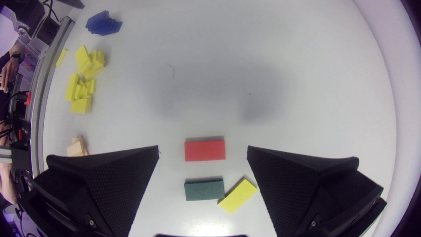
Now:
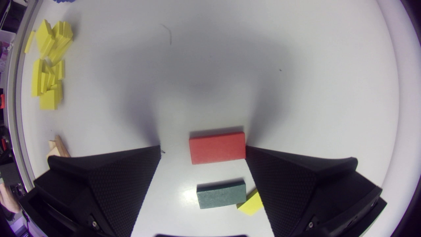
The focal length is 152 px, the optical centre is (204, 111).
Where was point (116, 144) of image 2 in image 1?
[129, 143]
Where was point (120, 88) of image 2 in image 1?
[138, 104]
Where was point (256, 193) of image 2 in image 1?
[234, 190]
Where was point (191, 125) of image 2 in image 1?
[183, 132]
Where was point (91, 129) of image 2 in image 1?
[111, 132]
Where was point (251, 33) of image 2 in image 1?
[227, 70]
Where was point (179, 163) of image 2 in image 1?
[173, 159]
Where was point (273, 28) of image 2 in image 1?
[244, 64]
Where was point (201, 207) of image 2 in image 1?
[187, 199]
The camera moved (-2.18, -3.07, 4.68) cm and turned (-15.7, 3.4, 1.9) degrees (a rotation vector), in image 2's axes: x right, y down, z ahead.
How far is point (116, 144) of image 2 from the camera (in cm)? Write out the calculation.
Same point in image 1: (129, 143)
Lens distortion: too large to triangulate
Depth by eye ~ 11.1 cm
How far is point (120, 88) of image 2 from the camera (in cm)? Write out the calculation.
Same point in image 1: (138, 104)
Lens distortion: too large to triangulate
Depth by eye ~ 10.6 cm
